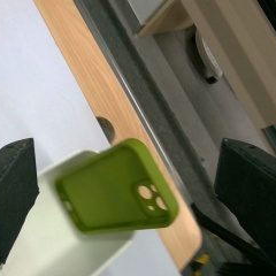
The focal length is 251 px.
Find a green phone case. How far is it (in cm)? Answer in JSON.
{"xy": [117, 186], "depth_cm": 22.7}
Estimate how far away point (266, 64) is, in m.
1.100
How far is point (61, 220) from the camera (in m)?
0.293
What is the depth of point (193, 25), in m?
1.889
